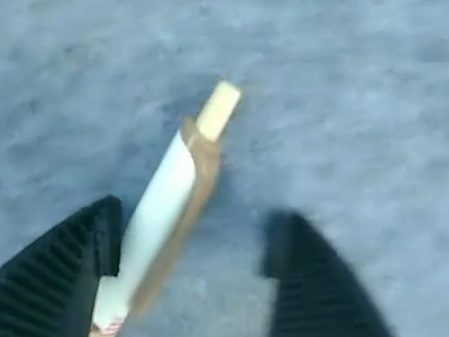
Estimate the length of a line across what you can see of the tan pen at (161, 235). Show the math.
Real size ~ 1.4 cm
Edge pixels: (131, 219), (182, 246)
Size in the image = sqrt((182 - 131)**2 + (246 - 219)**2) = 58 px
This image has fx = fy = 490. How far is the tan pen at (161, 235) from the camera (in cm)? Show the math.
Distance from the camera = focal length * real size / size in the image = 490 * 1.4 / 58 = 11.8 cm
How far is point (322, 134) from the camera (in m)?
0.112
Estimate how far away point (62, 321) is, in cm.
8.9
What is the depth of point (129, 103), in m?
0.112
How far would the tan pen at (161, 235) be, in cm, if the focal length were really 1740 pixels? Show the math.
Distance from the camera = focal length * real size / size in the image = 1740 * 1.4 / 58 = 42.0 cm
